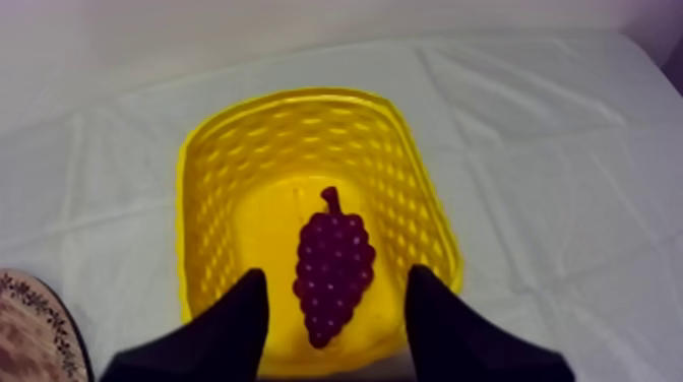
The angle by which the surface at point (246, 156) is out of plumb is 6 deg.
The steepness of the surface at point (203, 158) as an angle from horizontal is 85 deg.
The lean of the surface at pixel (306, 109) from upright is 4 deg.
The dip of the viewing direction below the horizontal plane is 58 deg.
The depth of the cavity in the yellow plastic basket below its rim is 0.105 metres.
